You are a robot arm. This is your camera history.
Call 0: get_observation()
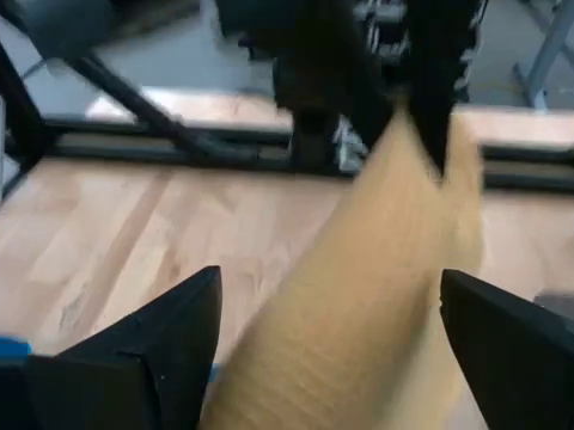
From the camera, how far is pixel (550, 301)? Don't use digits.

Twenty-five centimetres.

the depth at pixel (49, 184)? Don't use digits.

Forty-eight centimetres.

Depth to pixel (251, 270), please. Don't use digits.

Thirty-eight centimetres.

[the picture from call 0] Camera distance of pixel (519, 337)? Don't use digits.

Seven centimetres.

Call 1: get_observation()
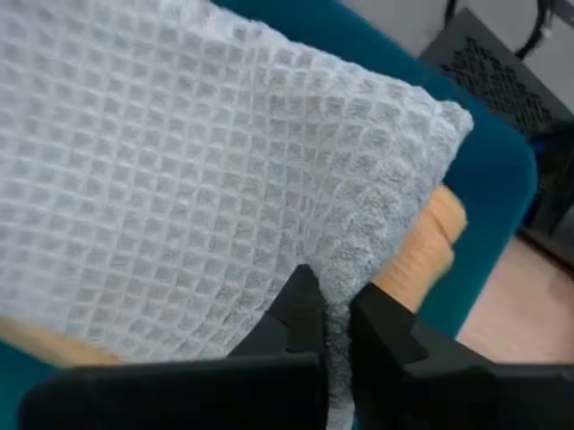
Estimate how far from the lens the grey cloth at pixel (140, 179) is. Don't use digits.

Fourteen centimetres.

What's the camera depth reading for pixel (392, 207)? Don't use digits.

Ten centimetres.

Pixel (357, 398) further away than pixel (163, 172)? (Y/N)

N.

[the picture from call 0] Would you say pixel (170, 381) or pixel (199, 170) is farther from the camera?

Pixel (199, 170).

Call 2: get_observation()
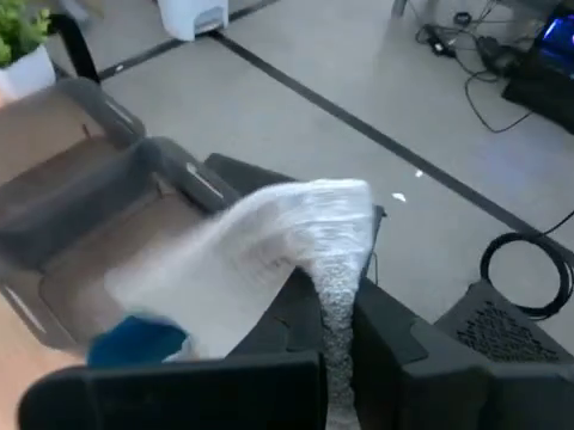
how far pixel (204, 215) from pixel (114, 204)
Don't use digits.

Ten centimetres.

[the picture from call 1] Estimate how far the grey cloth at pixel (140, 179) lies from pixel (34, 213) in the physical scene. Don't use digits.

Four centimetres.

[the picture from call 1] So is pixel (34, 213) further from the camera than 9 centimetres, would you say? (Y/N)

Y.

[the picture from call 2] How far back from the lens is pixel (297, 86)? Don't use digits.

One hundred ninety-four centimetres.

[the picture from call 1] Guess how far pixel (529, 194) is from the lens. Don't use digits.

Fifteen centimetres.

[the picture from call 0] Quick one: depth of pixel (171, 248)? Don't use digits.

Forty centimetres.

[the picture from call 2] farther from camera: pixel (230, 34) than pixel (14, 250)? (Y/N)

Y.

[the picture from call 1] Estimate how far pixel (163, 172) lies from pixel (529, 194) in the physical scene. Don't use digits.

Fourteen centimetres.

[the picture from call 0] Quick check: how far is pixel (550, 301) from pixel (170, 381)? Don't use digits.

Twenty-seven centimetres.

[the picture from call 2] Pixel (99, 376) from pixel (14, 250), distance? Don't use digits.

Thirty-nine centimetres.

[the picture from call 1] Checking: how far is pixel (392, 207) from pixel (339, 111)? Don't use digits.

Three centimetres.

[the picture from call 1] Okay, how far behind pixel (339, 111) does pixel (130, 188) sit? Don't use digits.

Three centimetres.

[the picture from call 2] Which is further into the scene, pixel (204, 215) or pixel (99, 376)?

Pixel (204, 215).

